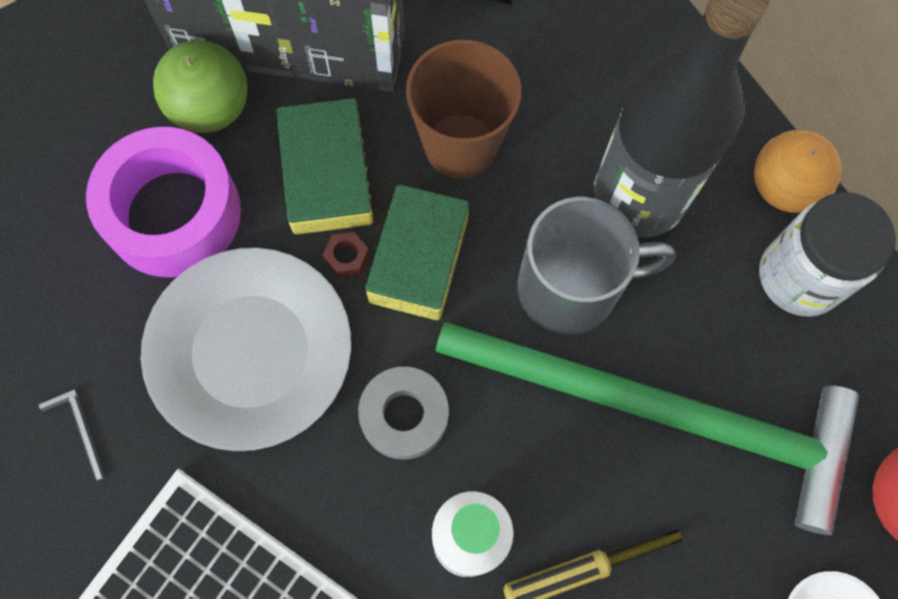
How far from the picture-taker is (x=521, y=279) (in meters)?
0.737

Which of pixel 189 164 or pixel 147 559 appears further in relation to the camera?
pixel 189 164

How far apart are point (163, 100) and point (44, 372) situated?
0.779 feet

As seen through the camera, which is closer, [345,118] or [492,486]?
[492,486]

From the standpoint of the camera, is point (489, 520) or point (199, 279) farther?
point (199, 279)

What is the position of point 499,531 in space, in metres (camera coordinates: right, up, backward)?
(0.032, -0.147, -0.593)

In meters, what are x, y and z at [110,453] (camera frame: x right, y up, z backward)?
(-0.263, -0.120, -0.726)

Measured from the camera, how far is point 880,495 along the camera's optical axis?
0.682 m

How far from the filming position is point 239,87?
76.9 cm

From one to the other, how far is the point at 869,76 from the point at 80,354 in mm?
843

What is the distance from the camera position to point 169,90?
2.460 ft

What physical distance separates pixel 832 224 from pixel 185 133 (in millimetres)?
505

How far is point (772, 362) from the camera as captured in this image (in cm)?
75.4

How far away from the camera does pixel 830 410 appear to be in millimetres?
719

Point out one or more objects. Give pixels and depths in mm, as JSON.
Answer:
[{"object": "screwdriver", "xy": [581, 570], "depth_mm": 684}, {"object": "plate", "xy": [245, 349], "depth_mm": 747}]

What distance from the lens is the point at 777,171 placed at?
0.747 metres

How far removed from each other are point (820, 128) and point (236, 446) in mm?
809

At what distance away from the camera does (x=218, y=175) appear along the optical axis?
0.744 meters
